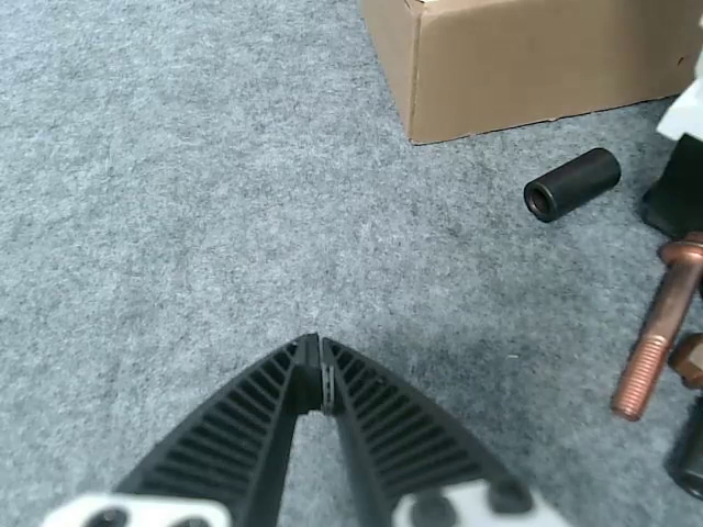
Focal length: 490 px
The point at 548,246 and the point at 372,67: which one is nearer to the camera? point at 548,246
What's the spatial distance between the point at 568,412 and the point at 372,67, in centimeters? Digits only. 18.4
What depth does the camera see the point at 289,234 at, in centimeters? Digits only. 20.9
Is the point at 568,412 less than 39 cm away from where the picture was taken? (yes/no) Yes
